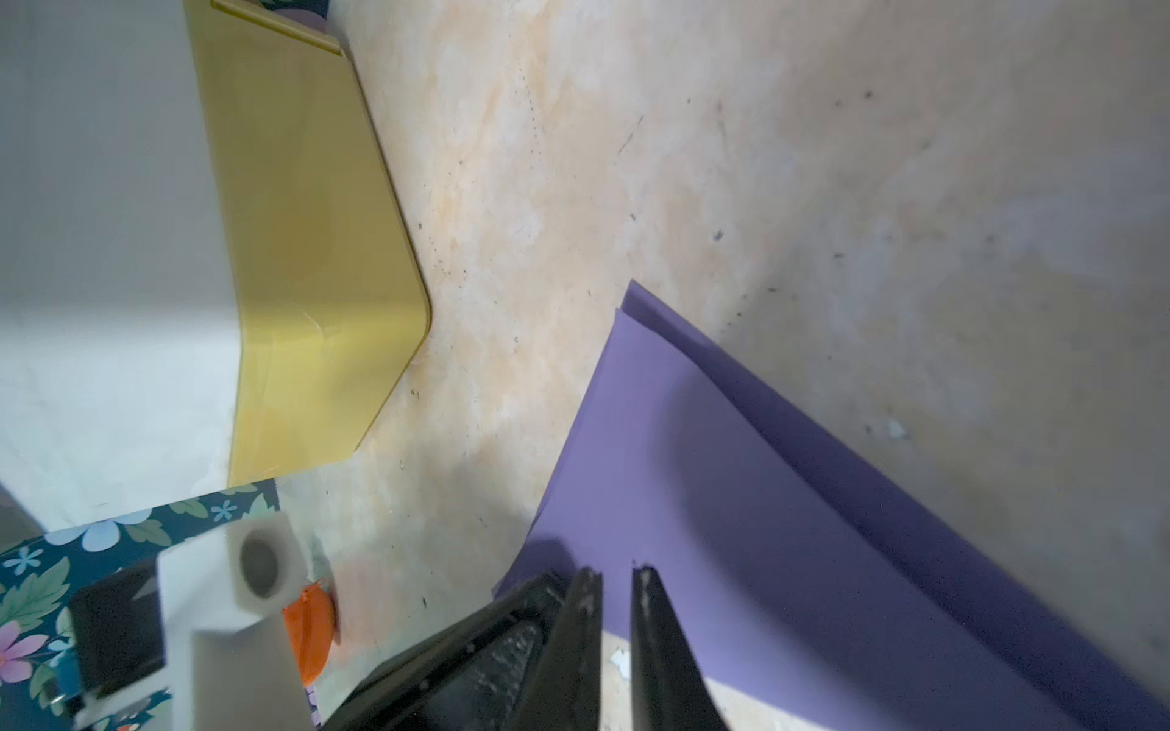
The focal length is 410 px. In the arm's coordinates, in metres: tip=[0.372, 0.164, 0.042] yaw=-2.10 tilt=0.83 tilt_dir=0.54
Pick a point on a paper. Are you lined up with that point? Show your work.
Paper: at (760, 506)
Spot straight below the gripper: (681, 538)
Offset right in the picture ≈ 0.022 m
Offset up in the picture ≈ 0.016 m
Picture right, in the arm's axes = (cos(yaw), sin(yaw)) = (cos(-2.10), sin(-2.10)) = (-0.505, -0.863)
Picture up, in the arm's axes = (-sin(yaw), cos(yaw)) = (0.863, -0.505)
Move = offset right × picture right + offset up × picture up = 0.022 × (-0.505, -0.863) + 0.016 × (0.863, -0.505) = (0.003, -0.027) m
Goal = tip + move = (0.372, 0.164) + (0.003, -0.027) = (0.375, 0.137) m
Length of the move = √(0.003² + (-0.027)²) = 0.027 m
Lined up (within 0.02 m)? 0.027 ≥ 0.02, so no
